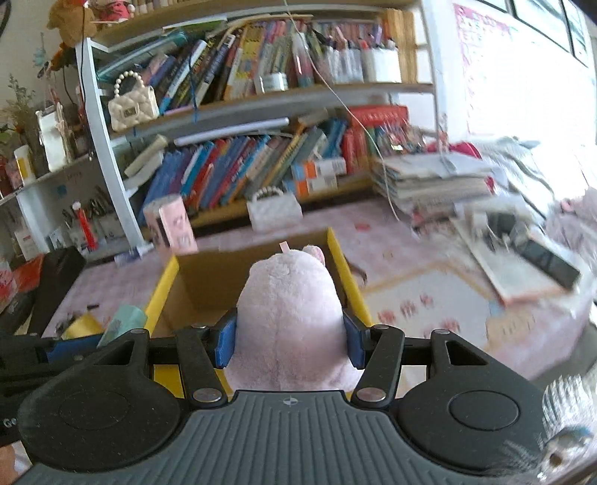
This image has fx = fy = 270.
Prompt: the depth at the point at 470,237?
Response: 48.7cm.

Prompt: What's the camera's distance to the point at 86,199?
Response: 81.8cm.

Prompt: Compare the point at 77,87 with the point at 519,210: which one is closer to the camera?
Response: The point at 519,210.

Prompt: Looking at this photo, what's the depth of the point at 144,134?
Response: 66.3cm.

